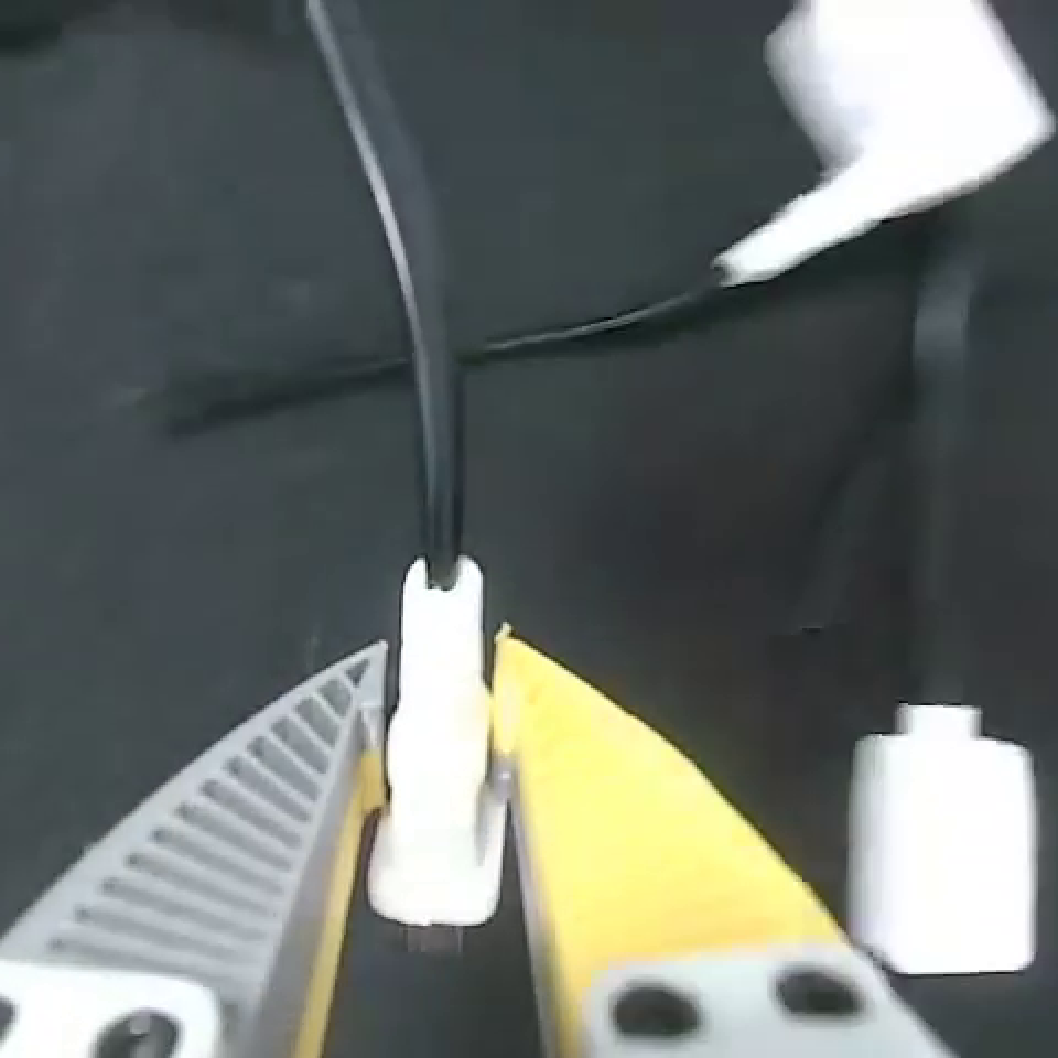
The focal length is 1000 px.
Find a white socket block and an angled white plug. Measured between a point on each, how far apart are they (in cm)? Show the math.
White socket block: pixel (942, 847), depth ≈ 21.3 cm
Angled white plug: pixel (907, 100), depth ≈ 20.5 cm
Difference across the image ≈ 15.6 cm
Depth difference = 21.3 - 20.5 = 0.8 cm
Straight-line distance = √(difference across the image² + depth difference²) = √(15.6² + 0.8²) = 15.6 cm
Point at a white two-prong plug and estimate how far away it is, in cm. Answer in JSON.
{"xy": [435, 772], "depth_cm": 11.9}
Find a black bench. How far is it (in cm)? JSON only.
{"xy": [42, 441], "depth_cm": 20.5}
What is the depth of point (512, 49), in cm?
21.8
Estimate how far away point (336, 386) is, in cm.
21.4
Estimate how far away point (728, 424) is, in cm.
22.6
